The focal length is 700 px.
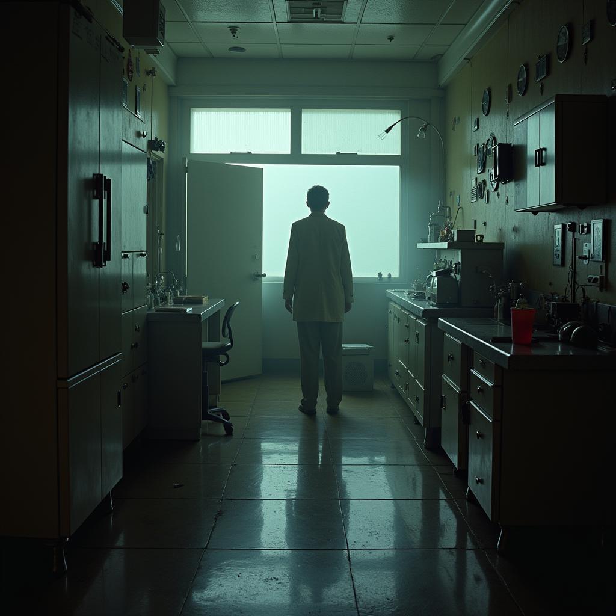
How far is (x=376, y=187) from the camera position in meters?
7.66

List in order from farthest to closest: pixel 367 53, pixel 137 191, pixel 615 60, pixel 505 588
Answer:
pixel 367 53
pixel 137 191
pixel 615 60
pixel 505 588

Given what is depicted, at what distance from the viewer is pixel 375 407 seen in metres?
5.95

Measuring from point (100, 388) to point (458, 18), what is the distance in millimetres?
4476

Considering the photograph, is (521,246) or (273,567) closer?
(273,567)

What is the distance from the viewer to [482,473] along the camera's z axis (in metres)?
3.22

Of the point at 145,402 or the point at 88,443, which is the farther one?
the point at 145,402

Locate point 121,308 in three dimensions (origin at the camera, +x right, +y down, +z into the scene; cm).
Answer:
(-105, 1, 392)

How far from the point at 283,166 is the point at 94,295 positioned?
4.82 metres

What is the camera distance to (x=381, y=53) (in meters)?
7.05

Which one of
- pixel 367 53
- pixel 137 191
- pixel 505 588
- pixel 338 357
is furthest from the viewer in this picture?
pixel 367 53

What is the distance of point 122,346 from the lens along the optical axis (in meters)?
4.08

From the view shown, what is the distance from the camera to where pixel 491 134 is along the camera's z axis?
550cm

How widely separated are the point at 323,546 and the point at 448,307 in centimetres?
226

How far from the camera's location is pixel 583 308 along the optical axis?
360 centimetres

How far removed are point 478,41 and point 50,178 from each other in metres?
4.23

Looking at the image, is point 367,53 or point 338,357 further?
point 367,53

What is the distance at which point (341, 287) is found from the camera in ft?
18.8

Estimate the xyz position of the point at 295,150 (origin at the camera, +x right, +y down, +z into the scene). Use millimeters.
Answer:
(-140, -1706, 7539)

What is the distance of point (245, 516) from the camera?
11.2 ft

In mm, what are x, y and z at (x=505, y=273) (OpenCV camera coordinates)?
(1446, -253, 5086)

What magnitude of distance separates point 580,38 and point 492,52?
6.25 ft

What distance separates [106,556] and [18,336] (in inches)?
39.4
